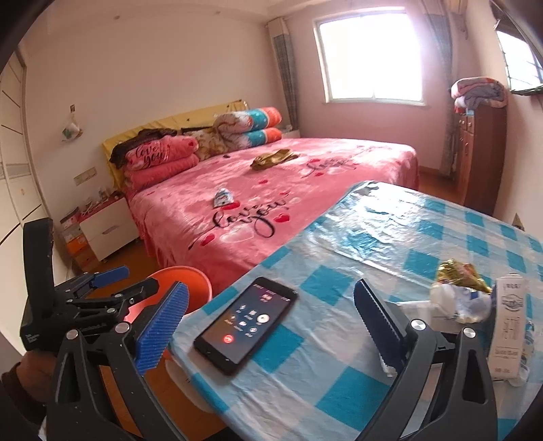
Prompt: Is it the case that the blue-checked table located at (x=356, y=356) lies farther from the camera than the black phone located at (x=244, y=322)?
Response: No

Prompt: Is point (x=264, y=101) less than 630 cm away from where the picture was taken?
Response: Yes

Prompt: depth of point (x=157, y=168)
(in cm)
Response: 146.7

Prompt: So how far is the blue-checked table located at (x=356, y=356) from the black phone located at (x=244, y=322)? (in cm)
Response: 13.2

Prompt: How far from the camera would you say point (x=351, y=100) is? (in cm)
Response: 232.0

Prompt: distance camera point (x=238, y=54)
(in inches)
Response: 87.2

